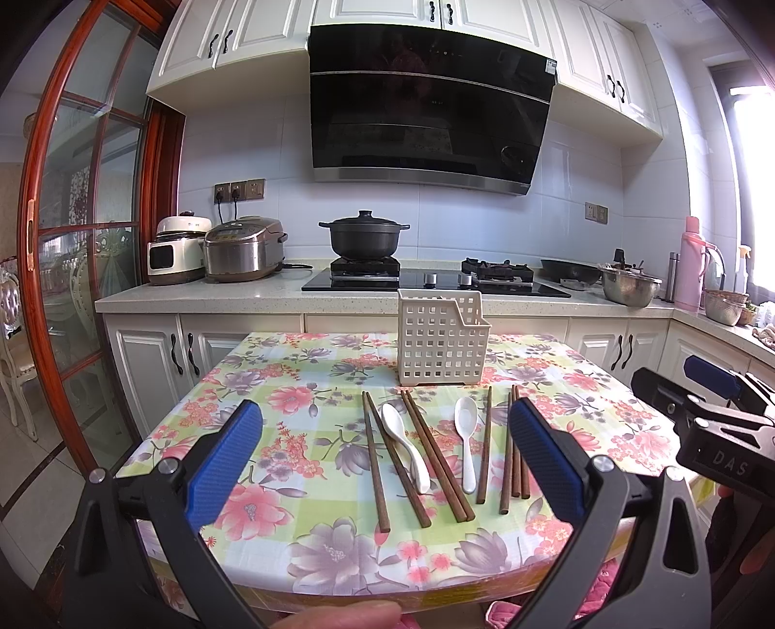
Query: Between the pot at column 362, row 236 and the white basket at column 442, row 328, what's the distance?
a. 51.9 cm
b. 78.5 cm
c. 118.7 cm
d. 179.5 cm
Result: a
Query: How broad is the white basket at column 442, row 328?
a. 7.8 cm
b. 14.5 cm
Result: b
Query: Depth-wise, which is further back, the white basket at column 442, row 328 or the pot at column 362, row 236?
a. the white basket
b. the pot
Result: b
